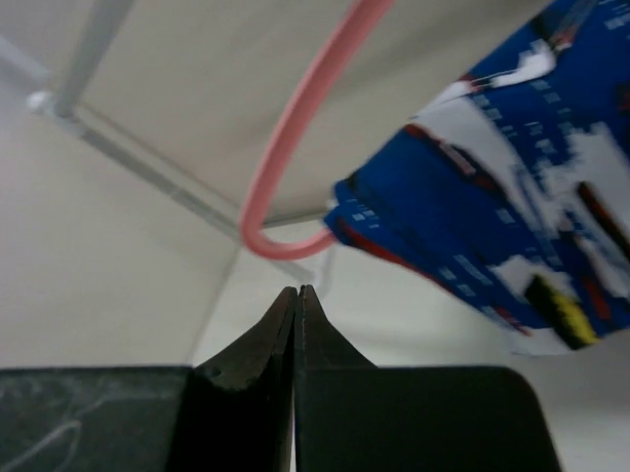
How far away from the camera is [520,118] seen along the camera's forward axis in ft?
0.492

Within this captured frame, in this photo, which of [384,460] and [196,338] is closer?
[384,460]

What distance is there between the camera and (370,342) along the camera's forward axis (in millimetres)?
605

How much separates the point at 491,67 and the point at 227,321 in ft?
2.876

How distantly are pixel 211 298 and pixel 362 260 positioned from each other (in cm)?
47.4

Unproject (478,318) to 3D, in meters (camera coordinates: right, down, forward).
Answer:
(0.203, 0.102, 0.500)

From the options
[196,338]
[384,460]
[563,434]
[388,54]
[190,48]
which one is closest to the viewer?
[384,460]

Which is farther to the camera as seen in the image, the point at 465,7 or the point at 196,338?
the point at 196,338

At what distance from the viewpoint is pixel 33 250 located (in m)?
0.794

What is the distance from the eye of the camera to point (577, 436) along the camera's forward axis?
0.369 metres

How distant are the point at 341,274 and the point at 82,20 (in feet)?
1.966

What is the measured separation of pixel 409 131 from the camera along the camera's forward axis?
164mm

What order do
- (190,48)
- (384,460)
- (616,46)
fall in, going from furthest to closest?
1. (190,48)
2. (616,46)
3. (384,460)

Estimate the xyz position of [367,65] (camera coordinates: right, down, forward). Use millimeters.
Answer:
(66, -214, 510)

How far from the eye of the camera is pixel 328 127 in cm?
64.7

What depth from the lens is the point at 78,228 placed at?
84.7 cm

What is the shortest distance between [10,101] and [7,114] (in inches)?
1.11

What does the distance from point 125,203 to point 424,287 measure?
0.687m

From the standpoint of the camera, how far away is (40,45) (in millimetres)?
757

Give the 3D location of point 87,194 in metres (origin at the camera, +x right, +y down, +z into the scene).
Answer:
(-0.488, -0.089, 0.864)

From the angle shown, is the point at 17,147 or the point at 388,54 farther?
the point at 17,147

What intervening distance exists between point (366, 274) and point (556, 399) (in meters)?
0.342

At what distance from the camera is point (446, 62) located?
0.465 meters
